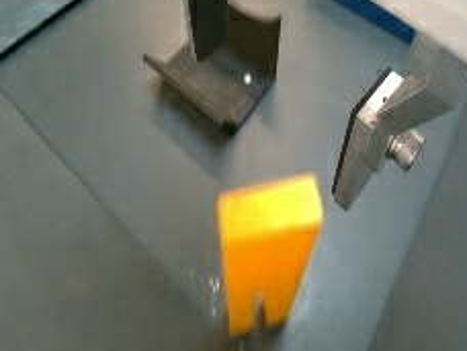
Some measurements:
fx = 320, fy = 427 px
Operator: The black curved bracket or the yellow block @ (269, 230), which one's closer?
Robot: The yellow block.
